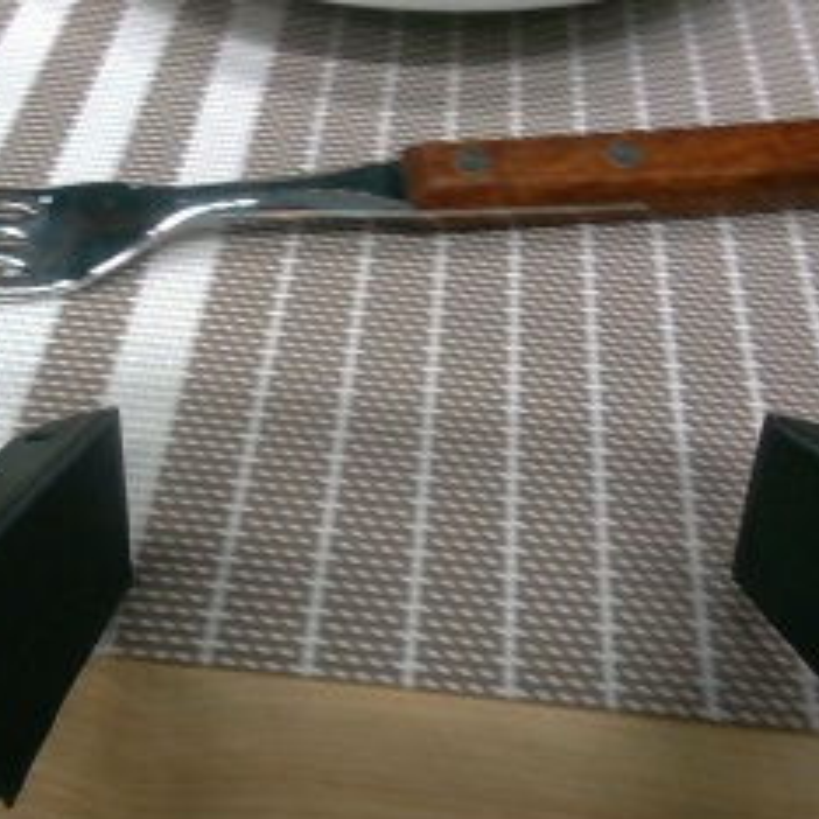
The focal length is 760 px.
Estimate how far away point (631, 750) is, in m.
0.092
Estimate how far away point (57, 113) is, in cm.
14.6
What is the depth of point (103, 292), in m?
0.124
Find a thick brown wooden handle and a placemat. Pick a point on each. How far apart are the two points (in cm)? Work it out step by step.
Thick brown wooden handle: pixel (750, 166), depth ≈ 13.0 cm
Placemat: pixel (442, 411), depth ≈ 11.5 cm
Offset in the image plane ≈ 6.9 cm
Depth offset = 13.0 − 11.5 = 1.5 cm
Total distance = √(offset in the image plane² + depth offset²) = √(6.9² + 1.5²) = 7.1 cm
